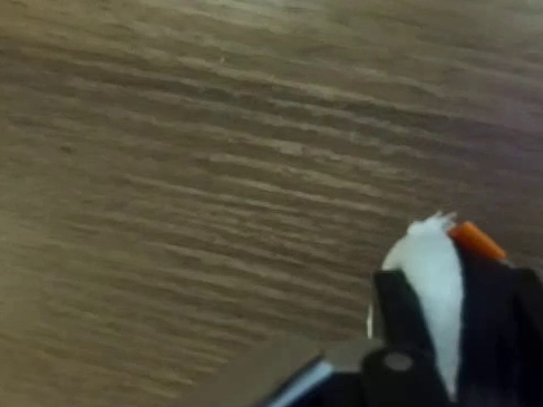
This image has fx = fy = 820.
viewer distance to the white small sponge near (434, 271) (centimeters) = 15.1
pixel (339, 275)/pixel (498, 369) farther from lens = pixel (339, 275)
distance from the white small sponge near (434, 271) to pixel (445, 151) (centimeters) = 3.9
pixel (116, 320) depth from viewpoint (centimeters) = 20.5
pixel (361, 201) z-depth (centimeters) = 18.6
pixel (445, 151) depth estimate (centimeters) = 18.0
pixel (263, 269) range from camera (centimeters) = 19.4
